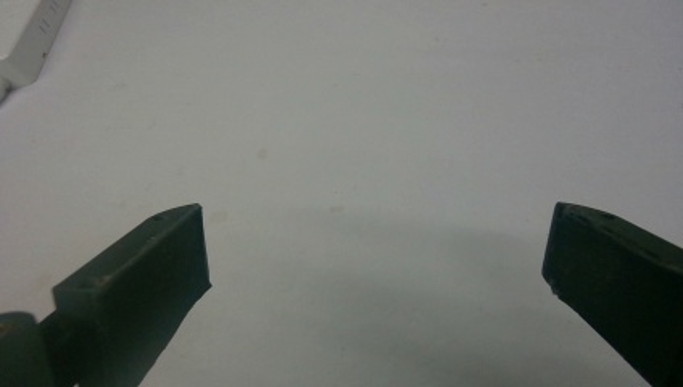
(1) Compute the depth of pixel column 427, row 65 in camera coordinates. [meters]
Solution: 0.216 meters
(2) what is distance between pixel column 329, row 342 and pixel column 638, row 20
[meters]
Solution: 0.253 meters
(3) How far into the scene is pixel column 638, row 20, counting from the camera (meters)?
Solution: 0.207 meters
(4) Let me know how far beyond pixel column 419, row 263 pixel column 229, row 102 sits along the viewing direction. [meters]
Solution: 0.090 meters
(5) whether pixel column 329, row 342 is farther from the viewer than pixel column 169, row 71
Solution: no
